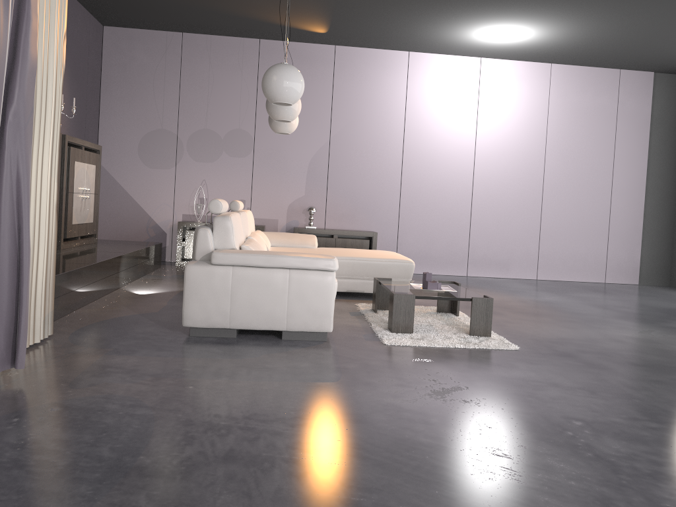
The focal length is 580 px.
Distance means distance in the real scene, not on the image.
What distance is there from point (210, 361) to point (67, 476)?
4.40 ft

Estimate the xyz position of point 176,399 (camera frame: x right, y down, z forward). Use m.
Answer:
(-0.68, 0.74, 2.46)

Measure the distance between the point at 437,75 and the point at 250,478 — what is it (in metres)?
6.93

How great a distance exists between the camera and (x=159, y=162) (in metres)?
7.64

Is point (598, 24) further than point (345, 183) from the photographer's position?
No

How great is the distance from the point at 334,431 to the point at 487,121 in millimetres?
6538

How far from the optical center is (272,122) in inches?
229

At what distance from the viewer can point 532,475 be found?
1929 mm

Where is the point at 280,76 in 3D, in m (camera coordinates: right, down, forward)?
(-0.39, -1.03, 4.04)

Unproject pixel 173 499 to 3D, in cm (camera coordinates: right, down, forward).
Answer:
(-46, 77, 164)

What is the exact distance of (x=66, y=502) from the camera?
1595mm

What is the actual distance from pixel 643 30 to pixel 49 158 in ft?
20.4

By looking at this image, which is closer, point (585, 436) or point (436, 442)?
point (436, 442)

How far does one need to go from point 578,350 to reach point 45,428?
124 inches

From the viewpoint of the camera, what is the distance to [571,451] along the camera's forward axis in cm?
215

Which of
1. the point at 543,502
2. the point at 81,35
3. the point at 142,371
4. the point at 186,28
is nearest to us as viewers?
the point at 543,502

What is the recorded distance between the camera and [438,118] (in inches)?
313

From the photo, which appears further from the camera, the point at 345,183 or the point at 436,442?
the point at 345,183

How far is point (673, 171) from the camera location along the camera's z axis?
8299 millimetres

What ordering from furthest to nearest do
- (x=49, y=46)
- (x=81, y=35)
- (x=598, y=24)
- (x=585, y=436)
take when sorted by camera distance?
(x=81, y=35) → (x=598, y=24) → (x=49, y=46) → (x=585, y=436)

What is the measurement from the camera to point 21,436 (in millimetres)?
2005

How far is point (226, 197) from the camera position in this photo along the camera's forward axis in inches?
304

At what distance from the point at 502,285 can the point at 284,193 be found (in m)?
3.04
